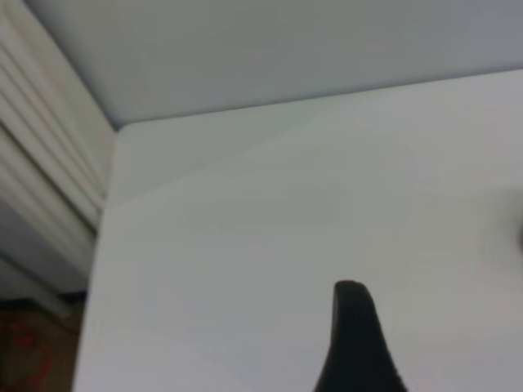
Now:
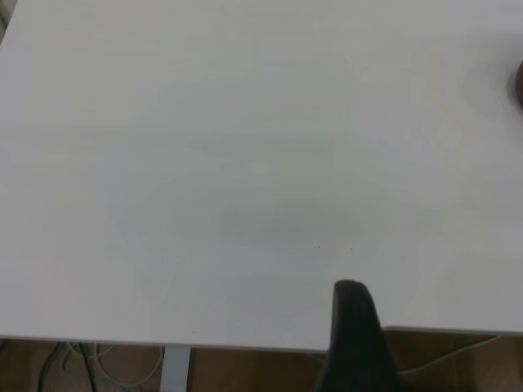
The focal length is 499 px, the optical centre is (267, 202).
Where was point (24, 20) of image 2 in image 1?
[112, 237]
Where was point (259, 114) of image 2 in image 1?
[312, 297]
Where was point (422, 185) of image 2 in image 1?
[461, 350]
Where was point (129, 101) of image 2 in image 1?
[205, 300]
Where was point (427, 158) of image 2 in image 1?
[462, 322]
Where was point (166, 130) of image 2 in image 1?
[239, 323]
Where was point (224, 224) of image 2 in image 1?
out of view
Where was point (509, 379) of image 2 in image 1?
out of view
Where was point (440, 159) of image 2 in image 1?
[473, 322]
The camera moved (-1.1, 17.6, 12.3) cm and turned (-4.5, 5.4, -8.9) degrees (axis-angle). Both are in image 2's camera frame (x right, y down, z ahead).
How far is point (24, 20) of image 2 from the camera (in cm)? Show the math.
Match in image 1: (112, 237)
Lens distortion: small
With the camera's turn undone = (112, 237) rotated by (4.5, -5.4, 8.9) degrees = (58, 169)
Shift in y = 169 - 20 = 149 px
Pixels from centre = 169 - 202 = -33 px
Depth = (focal length * move down - pixels from centre * move ahead) / shift = (499 * 17.6 - (-33) * 12.3) / 149 = (8782.4 - (-405.9)) / 149 = 9188.3 / 149 = 61.7 cm
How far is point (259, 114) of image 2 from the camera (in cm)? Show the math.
Match in image 1: (312, 297)
Lens distortion: small
With the camera's turn undone = (312, 297) rotated by (4.5, -5.4, 8.9) degrees = (253, 259)
Shift in y = 259 - 114 = 145 px
Pixels from centre = 259 - 202 = 57 px
Depth = (focal length * move down - pixels from centre * move ahead) / shift = (499 * 17.6 - 57 * 12.3) / 145 = (8782.4 - 701.1) / 145 = 8081.3 / 145 = 55.7 cm
